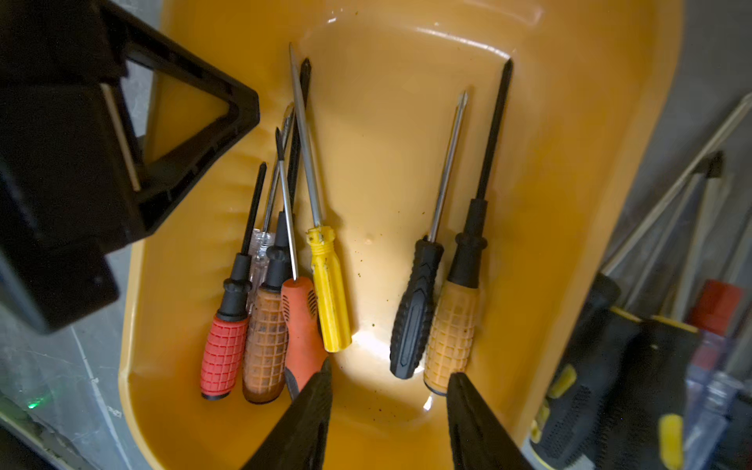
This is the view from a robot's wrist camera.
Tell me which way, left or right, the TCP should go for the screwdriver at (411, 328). right
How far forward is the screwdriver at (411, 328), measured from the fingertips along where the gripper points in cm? 4.3cm
